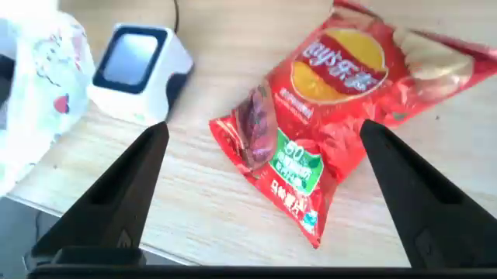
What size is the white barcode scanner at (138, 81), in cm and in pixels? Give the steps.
Actual span ≈ 13.4 cm
Opposite edges: (121, 119), (163, 27)
Span in pixels = √((163 − 121)² + (119 − 27)²) = 101 px
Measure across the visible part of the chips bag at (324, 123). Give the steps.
Actual span ≈ 19.9 cm
Opposite edges: (258, 189), (419, 32)
Span in pixels = √((419 − 258)² + (189 − 32)²) = 225 px
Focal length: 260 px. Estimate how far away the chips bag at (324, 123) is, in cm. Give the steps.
Distance from the camera = focal length × actual span ÷ span in pixels = 260 × 19.9 ÷ 225 = 23.0 cm
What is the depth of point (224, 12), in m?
0.39
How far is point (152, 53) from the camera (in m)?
0.31
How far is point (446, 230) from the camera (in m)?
0.07
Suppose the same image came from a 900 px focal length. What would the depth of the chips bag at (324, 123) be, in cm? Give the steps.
Distance from the camera = focal length × actual span ÷ span in pixels = 900 × 19.9 ÷ 225 = 79.6 cm
